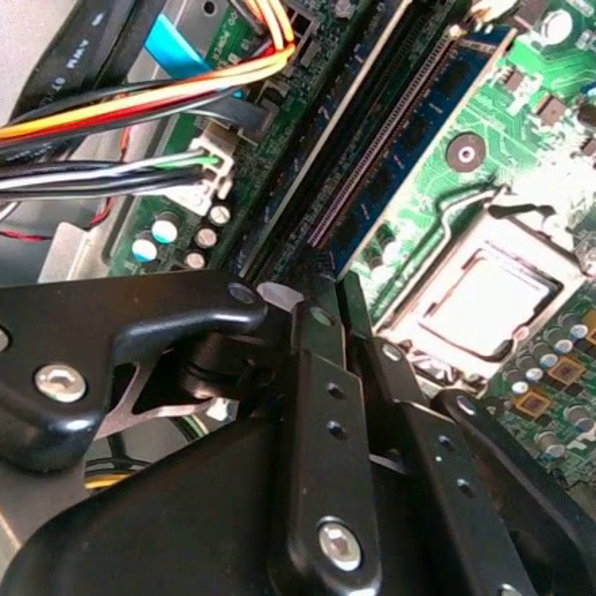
Question: How wide is the processor socket at (504, 279) where the fingers would close on it?
Answer: Around 5.7 centimetres.

Question: What's the depth of the processor socket at (504, 279) in this frame?
Answer: Around 17.8 centimetres.

